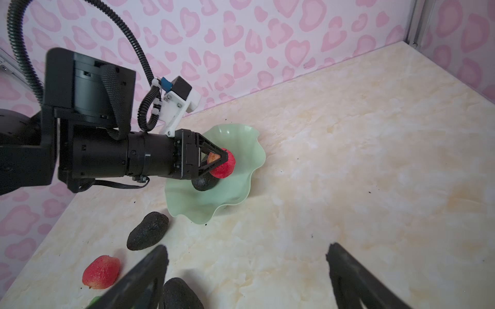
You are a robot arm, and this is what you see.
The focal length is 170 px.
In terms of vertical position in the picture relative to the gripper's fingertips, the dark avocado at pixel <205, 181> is further up.
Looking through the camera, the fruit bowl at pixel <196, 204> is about 0.38m away.
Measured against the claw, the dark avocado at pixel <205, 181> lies left.
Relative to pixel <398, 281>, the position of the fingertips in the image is higher.
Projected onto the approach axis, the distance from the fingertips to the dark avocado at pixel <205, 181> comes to 0.24m.
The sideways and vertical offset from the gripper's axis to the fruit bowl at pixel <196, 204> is 0.10m to the left and 0.17m down.
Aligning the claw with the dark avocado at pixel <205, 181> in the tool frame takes 0.08m to the left and 0.12m down.
